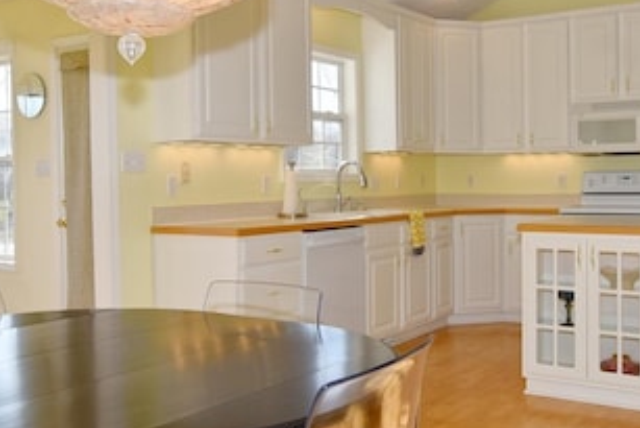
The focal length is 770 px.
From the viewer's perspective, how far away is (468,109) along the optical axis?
5.96 metres

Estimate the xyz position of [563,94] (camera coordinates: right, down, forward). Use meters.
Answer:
(1.81, -0.88, 5.59)

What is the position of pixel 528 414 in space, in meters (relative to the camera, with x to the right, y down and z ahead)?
(0.98, 0.94, 3.62)

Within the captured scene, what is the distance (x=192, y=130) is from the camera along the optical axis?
155 inches

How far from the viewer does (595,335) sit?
369 centimetres

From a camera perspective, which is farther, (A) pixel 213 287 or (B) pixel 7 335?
(A) pixel 213 287

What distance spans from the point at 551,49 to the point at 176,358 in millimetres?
4577

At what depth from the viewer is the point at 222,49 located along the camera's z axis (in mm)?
4039

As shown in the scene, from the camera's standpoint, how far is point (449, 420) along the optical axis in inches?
141

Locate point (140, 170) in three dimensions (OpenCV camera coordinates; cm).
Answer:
(-90, -23, 399)

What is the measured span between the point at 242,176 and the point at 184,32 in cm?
104

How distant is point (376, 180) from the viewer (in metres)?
5.84

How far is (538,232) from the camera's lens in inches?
150

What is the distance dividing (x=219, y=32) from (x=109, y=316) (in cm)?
204

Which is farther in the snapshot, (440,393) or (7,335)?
(440,393)

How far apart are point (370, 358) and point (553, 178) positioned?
14.9 feet

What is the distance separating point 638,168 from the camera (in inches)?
219

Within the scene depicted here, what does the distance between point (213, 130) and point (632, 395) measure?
8.00 feet

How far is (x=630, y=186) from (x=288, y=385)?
14.9 ft

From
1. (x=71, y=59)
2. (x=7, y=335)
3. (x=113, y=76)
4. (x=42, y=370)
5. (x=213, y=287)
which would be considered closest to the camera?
(x=42, y=370)

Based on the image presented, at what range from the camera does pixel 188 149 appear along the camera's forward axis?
426cm

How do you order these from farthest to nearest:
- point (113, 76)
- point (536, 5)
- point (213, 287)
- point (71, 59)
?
point (536, 5) → point (71, 59) → point (113, 76) → point (213, 287)

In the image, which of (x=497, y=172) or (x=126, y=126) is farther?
(x=497, y=172)
